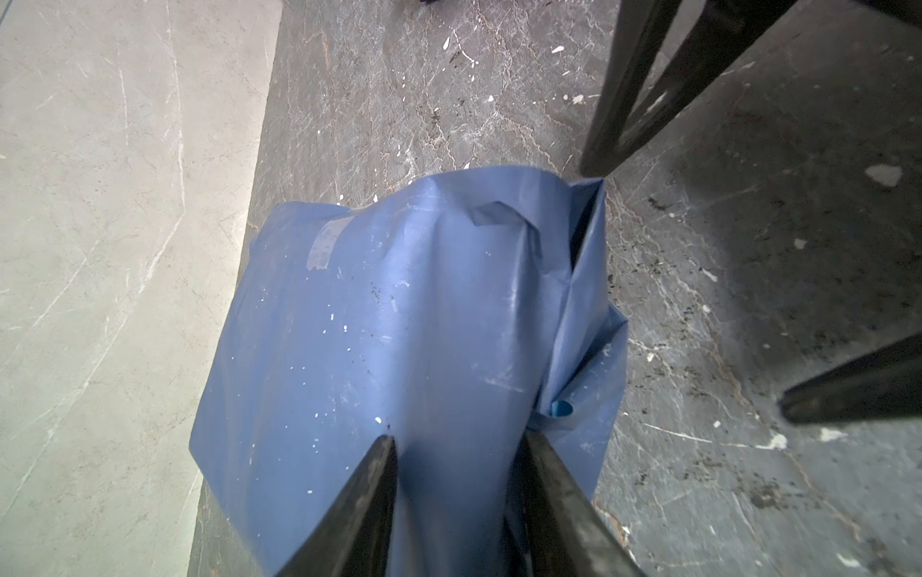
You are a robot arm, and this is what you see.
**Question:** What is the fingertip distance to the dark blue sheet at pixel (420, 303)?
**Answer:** roughly 4.5 centimetres

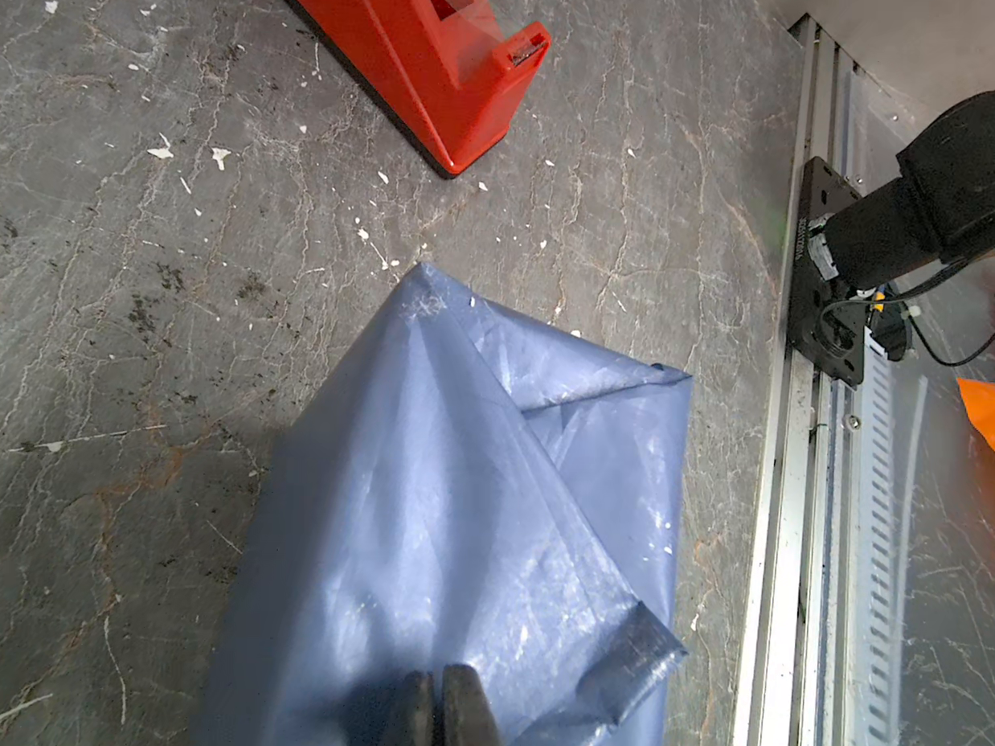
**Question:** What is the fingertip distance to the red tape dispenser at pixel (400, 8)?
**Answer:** roughly 27.9 centimetres

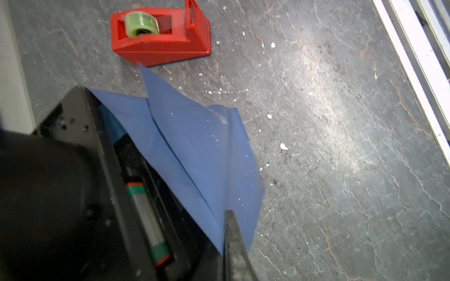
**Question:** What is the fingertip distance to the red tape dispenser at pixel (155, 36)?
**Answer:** roughly 26.6 centimetres

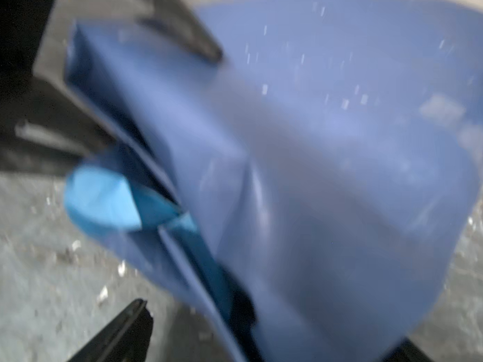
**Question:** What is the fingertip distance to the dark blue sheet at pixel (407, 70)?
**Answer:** roughly 12.4 centimetres

